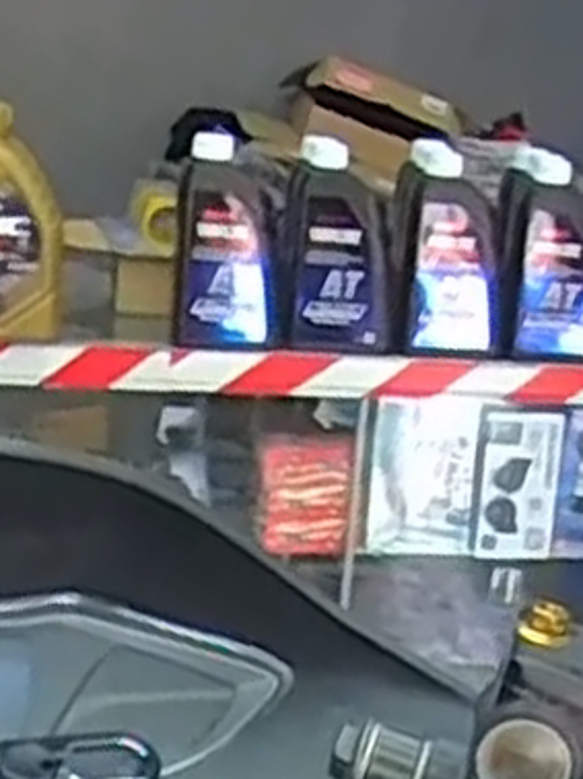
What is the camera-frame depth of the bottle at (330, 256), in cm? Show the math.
Edges: (337, 139), (337, 351)
Actual size across the line of sight ~ 23.5 cm
Size in pixels = 351 - 139 = 212 px
Focal length ~ 1470 px
Depth = focal length * actual size / size in pixels = 1470 * 23.5 / 212 = 162.9 cm
